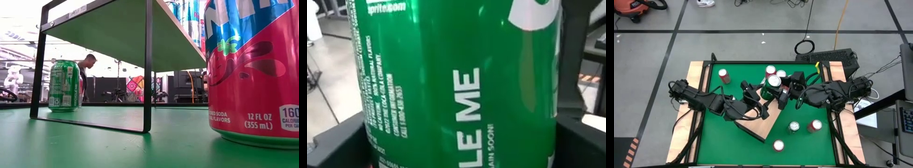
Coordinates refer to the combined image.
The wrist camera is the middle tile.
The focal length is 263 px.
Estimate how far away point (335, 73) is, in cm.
324.2
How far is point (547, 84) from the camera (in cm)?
7.4
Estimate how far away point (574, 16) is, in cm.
42.2
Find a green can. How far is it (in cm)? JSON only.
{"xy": [459, 69], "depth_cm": 6.5}
